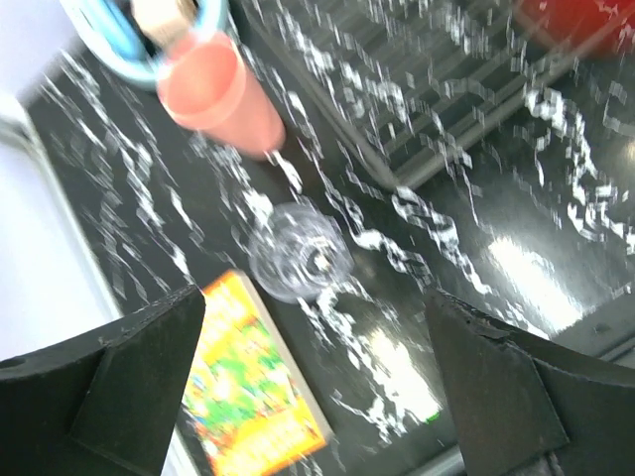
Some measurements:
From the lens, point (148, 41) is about 53 centimeters away.
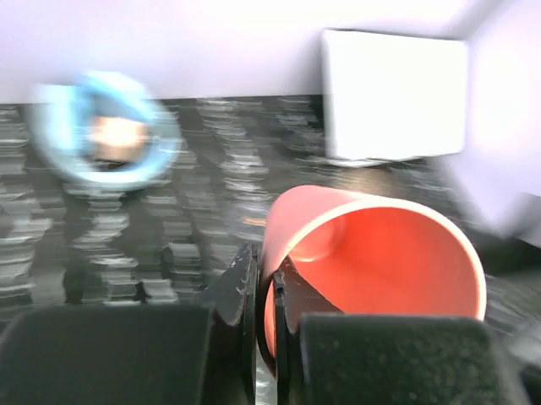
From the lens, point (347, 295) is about 19 centimeters away.
